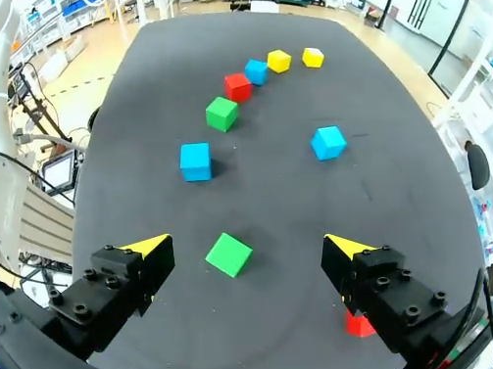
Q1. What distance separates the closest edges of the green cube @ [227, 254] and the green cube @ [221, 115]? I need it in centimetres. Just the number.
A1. 14

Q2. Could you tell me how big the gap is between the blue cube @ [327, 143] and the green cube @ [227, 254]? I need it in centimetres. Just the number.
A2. 14

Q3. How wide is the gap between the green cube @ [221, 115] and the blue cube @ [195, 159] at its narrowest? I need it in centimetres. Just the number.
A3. 5

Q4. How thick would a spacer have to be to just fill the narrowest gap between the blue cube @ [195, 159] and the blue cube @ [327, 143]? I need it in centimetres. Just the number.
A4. 13

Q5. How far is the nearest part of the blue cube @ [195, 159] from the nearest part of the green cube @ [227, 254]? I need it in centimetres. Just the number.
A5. 7

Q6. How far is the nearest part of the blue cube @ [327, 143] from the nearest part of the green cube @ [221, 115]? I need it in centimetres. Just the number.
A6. 10

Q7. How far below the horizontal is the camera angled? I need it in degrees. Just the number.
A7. 65

